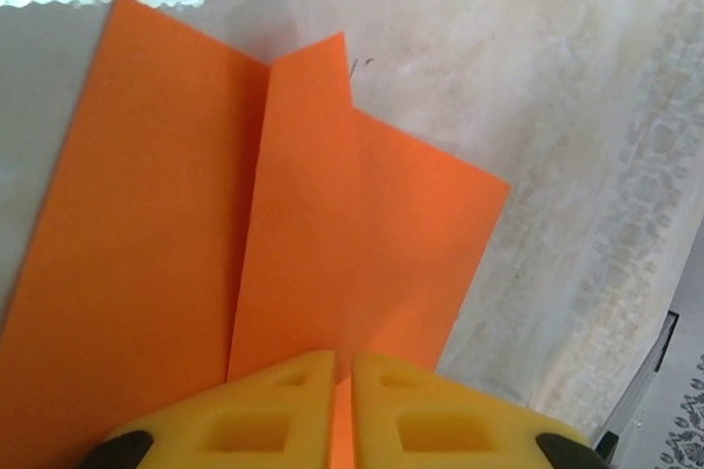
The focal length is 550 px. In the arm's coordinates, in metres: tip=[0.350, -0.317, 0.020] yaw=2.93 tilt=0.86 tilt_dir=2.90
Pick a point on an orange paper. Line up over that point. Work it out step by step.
Orange paper: at (251, 257)
Spot straight below the gripper: (327, 365)
Error right in the picture ≈ -0.014 m
Error up in the picture ≈ 0.031 m
Picture right, in the arm's axes = (cos(yaw), sin(yaw)) = (cos(2.93), sin(2.93)) = (-0.978, 0.210)
Picture up, in the arm's axes = (-sin(yaw), cos(yaw)) = (-0.210, -0.978)
Move = error right × picture right + error up × picture up = -0.014 × (-0.978, 0.210) + 0.031 × (-0.210, -0.978) = (0.007, -0.033) m
Goal = tip + move = (0.350, -0.317) + (0.007, -0.033) = (0.357, -0.350) m
Distance to move = √(0.007² + (-0.033)²) = 0.034 m
Lined up before moving (within 0.02 m)? 0.034 ≥ 0.02, so no
